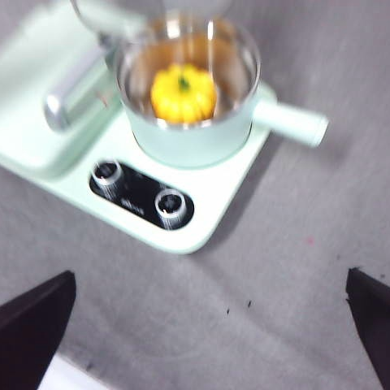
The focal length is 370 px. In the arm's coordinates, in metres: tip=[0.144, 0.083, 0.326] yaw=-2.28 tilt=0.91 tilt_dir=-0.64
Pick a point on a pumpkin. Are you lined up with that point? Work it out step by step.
Pumpkin: pixel (182, 92)
Spot straight below the gripper: (230, 370)
Gap right in the image ≈ -0.047 m
Gap up in the image ≈ 0.281 m
Image right, in the arm's axes = (cos(yaw), sin(yaw)) = (cos(-2.28), sin(-2.28)) = (-0.651, -0.759)
Image up, in the arm's axes = (-sin(yaw), cos(yaw)) = (0.759, -0.651)
Move = gap right × image right + gap up × image up = -0.047 × (-0.651, -0.759) + 0.281 × (0.759, -0.651) = (0.244, -0.147) m
Target = tip + move = (0.144, 0.083) + (0.244, -0.147) = (0.388, -0.064) m
Length of the move = √(0.244² + (-0.147)²) = 0.285 m
Lined up (within 0.02 m)? 0.285 ≥ 0.02, so no
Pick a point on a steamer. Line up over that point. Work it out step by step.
Steamer: pixel (187, 145)
Spot straight below the gripper: (230, 370)
Gap right in the image ≈ -0.039 m
Gap up in the image ≈ 0.207 m
Image right, in the arm's axes = (cos(yaw), sin(yaw)) = (cos(-2.28), sin(-2.28)) = (-0.651, -0.759)
Image up, in the arm's axes = (-sin(yaw), cos(yaw)) = (0.759, -0.651)
Move = gap right × image right + gap up × image up = -0.039 × (-0.651, -0.759) + 0.207 × (0.759, -0.651) = (0.183, -0.105) m
Target = tip + move = (0.144, 0.083) + (0.183, -0.105) = (0.327, -0.022) m
Length of the move = √(0.183² + (-0.105)²) = 0.211 m
Lined up before moving (within 0.02 m)? 0.211 ≥ 0.02, so no
